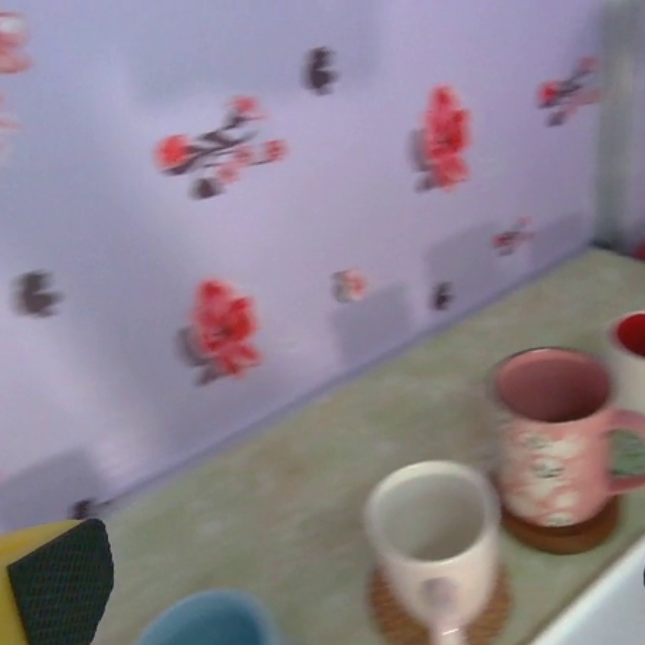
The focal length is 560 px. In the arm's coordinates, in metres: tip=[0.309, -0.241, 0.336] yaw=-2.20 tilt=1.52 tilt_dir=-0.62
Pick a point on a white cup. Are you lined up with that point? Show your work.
White cup: at (434, 546)
Going straight down, the gripper lands: below the image
Gap right in the image ~ -0.006 m
Gap up in the image ~ 0.205 m
Image right, in the arm's axes = (cos(yaw), sin(yaw)) = (cos(-2.20), sin(-2.20)) = (-0.589, -0.808)
Image up, in the arm's axes = (-sin(yaw), cos(yaw)) = (0.808, -0.589)
Move = gap right * image right + gap up * image up = -0.006 * (-0.589, -0.808) + 0.205 * (0.808, -0.589) = (0.169, -0.116) m
Target = tip + move = (0.309, -0.241) + (0.169, -0.116) = (0.478, -0.357) m
Length of the move = sqrt(0.169**2 + (-0.116)**2) = 0.205 m
Lined up (within 0.02 m)? 0.205 >= 0.02, so no
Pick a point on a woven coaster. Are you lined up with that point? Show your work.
Woven coaster: at (405, 625)
Going straight down, the gripper lands: below the image
Gap right in the image ~ -0.033 m
Gap up in the image ~ 0.165 m
Image right, in the arm's axes = (cos(yaw), sin(yaw)) = (cos(-2.20), sin(-2.20)) = (-0.589, -0.808)
Image up, in the arm's axes = (-sin(yaw), cos(yaw)) = (0.808, -0.589)
Move = gap right * image right + gap up * image up = -0.033 * (-0.589, -0.808) + 0.165 * (0.808, -0.589) = (0.153, -0.071) m
Target = tip + move = (0.309, -0.241) + (0.153, -0.071) = (0.462, -0.312) m
Length of the move = sqrt(0.153**2 + (-0.071)**2) = 0.169 m
Lined up (within 0.02 m)? 0.169 >= 0.02, so no
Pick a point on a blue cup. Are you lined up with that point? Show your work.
Blue cup: at (206, 641)
Going straight down, the gripper lands: below the image
Gap right in the image ~ -0.154 m
Gap up in the image ~ 0.129 m
Image right, in the arm's axes = (cos(yaw), sin(yaw)) = (cos(-2.20), sin(-2.20)) = (-0.589, -0.808)
Image up, in the arm's axes = (-sin(yaw), cos(yaw)) = (0.808, -0.589)
Move = gap right * image right + gap up * image up = -0.154 * (-0.589, -0.808) + 0.129 * (0.808, -0.589) = (0.195, 0.048) m
Target = tip + move = (0.309, -0.241) + (0.195, 0.048) = (0.504, -0.193) m
Length of the move = sqrt(0.195**2 + 0.048**2) = 0.201 m
Lined up (within 0.02 m)? 0.201 >= 0.02, so no
